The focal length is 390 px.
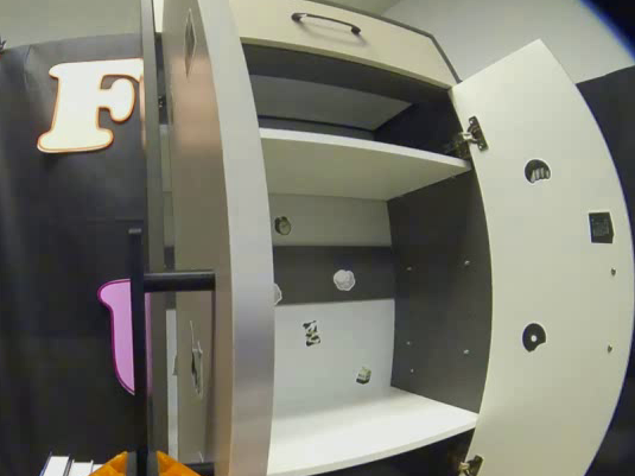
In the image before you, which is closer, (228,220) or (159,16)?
(228,220)

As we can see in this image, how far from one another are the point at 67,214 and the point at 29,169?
155 mm

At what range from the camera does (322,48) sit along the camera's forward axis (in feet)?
1.591

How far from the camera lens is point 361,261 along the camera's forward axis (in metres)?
0.783

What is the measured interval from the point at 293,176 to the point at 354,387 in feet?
1.596

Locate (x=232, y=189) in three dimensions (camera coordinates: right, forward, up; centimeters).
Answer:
(-3.2, 14.6, 2.2)

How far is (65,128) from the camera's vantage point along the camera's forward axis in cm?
68.1

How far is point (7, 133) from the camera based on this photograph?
62.3cm

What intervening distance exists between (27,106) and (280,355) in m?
0.853

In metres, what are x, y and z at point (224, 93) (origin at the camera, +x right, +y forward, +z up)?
(-0.034, 0.153, 0.072)

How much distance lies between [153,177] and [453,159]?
1.548 ft

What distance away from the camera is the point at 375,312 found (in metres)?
0.785

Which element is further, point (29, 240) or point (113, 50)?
point (113, 50)

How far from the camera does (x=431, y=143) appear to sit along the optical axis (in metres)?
0.671

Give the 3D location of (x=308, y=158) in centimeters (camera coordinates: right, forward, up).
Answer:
(-0.7, 52.1, 12.2)

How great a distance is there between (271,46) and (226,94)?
1.289 ft

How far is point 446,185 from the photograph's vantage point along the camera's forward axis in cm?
65.6

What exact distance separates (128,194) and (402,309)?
2.106ft

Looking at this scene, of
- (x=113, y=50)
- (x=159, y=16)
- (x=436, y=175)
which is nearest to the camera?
(x=159, y=16)

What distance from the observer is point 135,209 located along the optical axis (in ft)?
2.408

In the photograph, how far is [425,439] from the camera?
0.471 meters

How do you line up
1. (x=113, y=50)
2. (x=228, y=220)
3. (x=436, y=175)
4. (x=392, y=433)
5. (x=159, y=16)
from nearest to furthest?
(x=228, y=220) → (x=159, y=16) → (x=392, y=433) → (x=436, y=175) → (x=113, y=50)

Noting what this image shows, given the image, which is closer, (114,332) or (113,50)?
(114,332)
